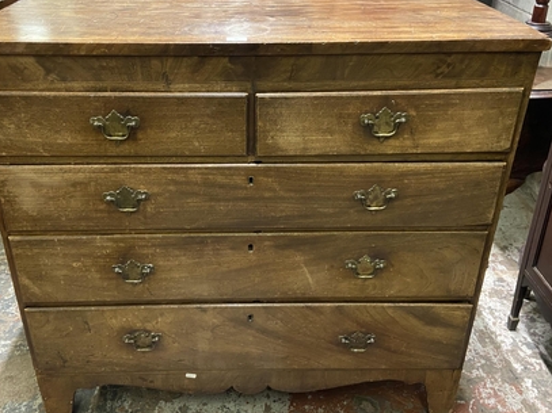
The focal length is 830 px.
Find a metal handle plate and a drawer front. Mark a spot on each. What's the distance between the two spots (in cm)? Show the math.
Metal handle plate: pixel (125, 198), depth: about 170.8 cm
Drawer front: pixel (248, 195), depth: about 171.4 cm
Offset in the image plane: about 25.3 cm
Depth offset = 171.4 - 170.8 = 0.6 cm
Distance = sqrt(offset in the image plane^2 + depth offset^2) = sqrt(25.3^2 + 0.6^2) = 25.3 cm
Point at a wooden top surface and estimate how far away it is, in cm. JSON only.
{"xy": [248, 22], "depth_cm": 170.2}
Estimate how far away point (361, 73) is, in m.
1.610
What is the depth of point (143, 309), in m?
1.848
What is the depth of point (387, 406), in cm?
207.1
